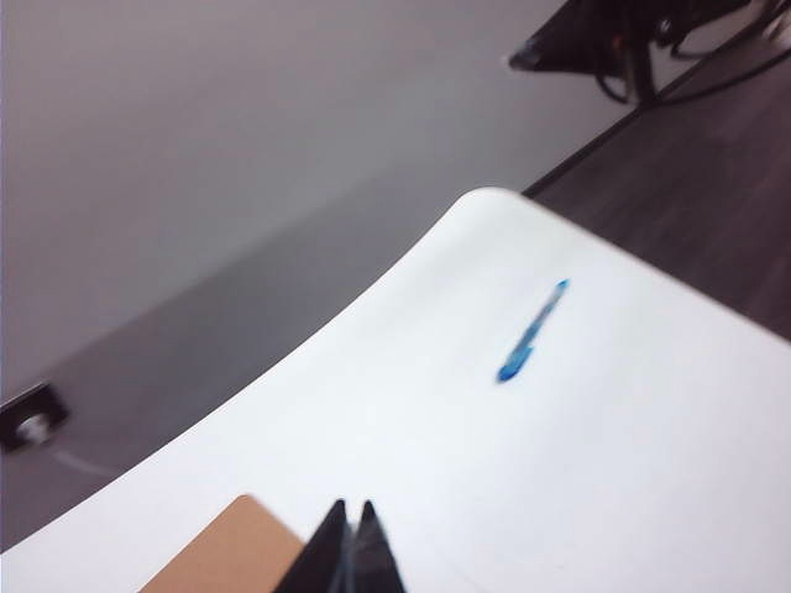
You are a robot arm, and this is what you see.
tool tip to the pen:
42 centimeters
